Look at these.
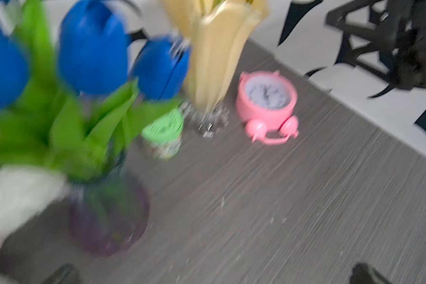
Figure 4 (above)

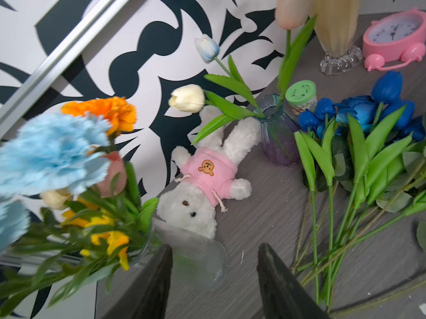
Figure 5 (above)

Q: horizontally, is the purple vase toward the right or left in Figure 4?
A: left
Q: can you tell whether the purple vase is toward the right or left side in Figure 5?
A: right
